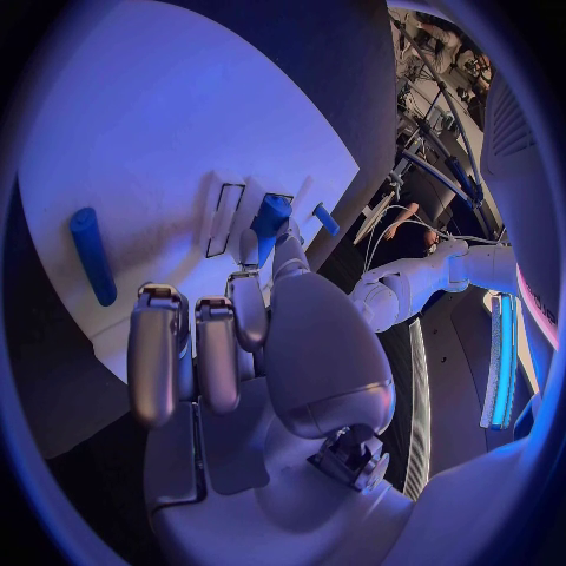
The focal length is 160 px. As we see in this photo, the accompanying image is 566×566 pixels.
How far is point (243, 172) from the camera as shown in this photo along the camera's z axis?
10.5 cm

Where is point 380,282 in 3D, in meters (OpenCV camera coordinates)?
(0.224, 0.000, 0.307)

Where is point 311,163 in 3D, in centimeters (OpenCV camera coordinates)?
(3.6, -10.4, 15.2)

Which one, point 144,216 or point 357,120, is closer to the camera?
point 144,216

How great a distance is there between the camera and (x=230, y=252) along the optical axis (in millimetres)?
138

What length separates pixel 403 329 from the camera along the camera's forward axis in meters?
2.229

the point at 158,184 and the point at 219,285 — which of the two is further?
the point at 219,285

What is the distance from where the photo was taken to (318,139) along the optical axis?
13.2 cm

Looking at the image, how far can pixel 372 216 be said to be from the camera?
1360 mm

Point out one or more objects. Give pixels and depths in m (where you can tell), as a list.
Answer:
- small blue peg [324,217]: 0.219 m
- blue cylinder [93,252]

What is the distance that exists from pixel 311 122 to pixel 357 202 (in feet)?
1.295

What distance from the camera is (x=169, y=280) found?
11.9 cm

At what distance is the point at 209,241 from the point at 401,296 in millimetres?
368

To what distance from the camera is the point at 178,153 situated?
6.4 cm

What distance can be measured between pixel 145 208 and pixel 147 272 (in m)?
0.046

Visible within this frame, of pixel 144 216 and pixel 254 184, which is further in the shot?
pixel 254 184

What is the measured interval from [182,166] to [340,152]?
190mm

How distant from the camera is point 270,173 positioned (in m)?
0.125
